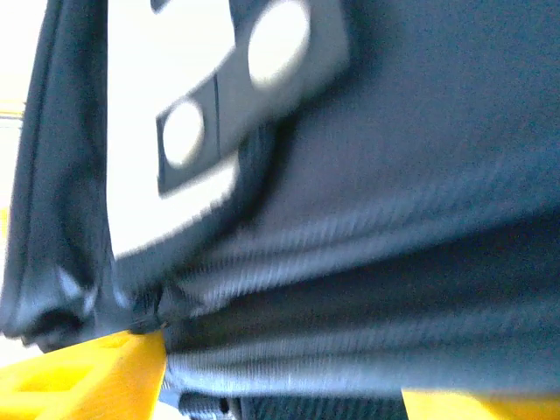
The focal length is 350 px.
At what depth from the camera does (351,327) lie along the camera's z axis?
0.069 meters

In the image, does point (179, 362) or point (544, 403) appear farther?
point (179, 362)

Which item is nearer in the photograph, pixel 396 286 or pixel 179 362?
pixel 396 286

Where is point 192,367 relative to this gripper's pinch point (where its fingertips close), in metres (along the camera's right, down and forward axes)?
(-0.023, 0.004, -0.004)

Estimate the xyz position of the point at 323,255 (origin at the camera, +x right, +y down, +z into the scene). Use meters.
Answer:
(0.009, 0.009, 0.070)

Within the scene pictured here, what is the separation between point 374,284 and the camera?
0.069 meters

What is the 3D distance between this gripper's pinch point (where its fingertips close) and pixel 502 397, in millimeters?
52

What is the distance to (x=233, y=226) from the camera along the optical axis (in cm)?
8.3

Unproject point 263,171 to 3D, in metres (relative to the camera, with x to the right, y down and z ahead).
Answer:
(-0.004, -0.009, 0.079)

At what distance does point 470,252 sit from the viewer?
0.060 m

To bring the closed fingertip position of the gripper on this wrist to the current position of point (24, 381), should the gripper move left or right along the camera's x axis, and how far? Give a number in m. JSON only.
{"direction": "left", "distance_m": 0.049}

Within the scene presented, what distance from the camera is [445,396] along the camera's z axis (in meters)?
0.065

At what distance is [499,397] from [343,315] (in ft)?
0.096

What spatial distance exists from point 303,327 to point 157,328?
4.0 cm

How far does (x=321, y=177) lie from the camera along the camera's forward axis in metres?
0.071

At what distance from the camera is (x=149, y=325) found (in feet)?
0.292

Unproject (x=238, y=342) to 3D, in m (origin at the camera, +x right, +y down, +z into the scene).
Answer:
(-0.010, 0.031, 0.083)

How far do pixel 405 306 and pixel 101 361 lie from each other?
0.062 meters

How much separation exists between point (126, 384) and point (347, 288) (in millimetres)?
51

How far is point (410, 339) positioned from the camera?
6.3 cm

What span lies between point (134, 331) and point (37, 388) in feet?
0.073

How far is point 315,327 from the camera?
0.073 meters

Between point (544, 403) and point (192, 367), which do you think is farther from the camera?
point (192, 367)
